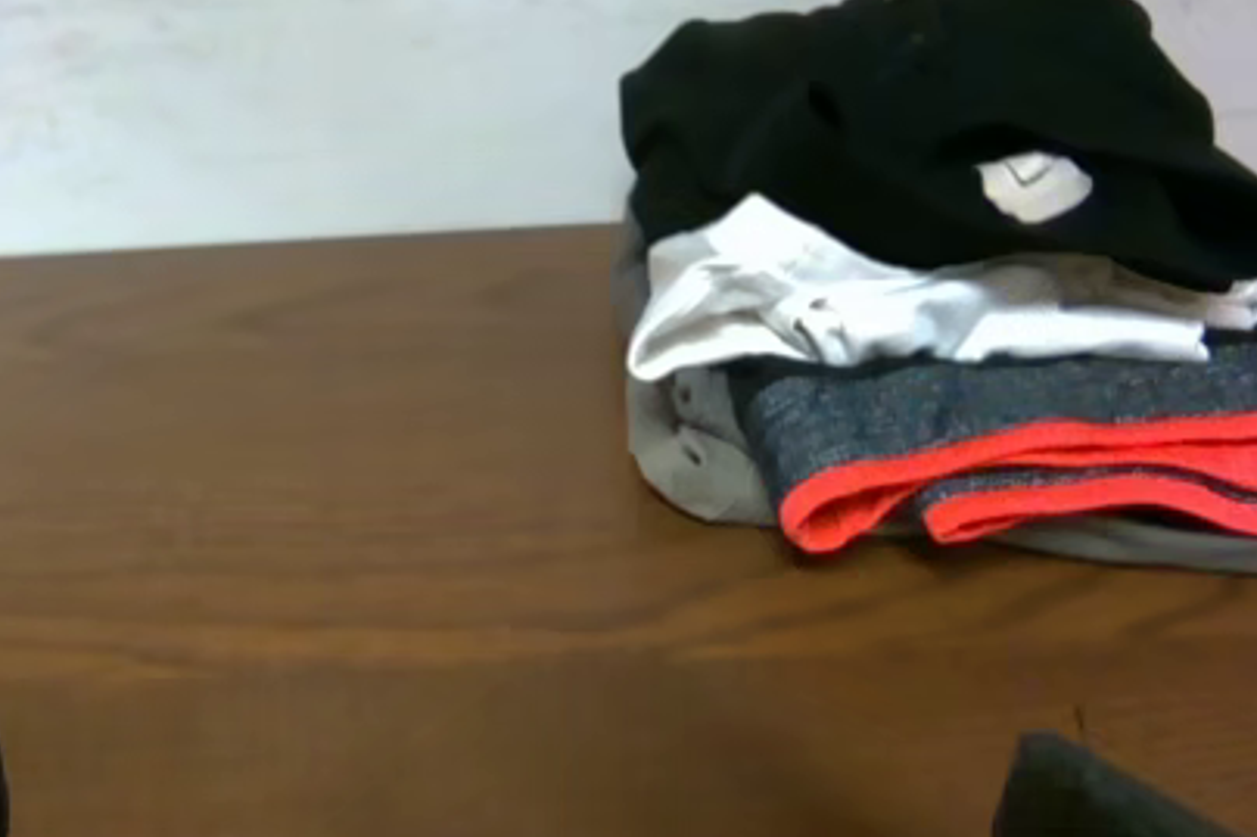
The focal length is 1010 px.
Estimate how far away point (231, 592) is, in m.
0.35
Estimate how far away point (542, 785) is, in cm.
27.6
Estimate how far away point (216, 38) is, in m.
0.54
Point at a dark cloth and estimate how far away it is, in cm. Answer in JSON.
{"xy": [838, 110], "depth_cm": 31.7}
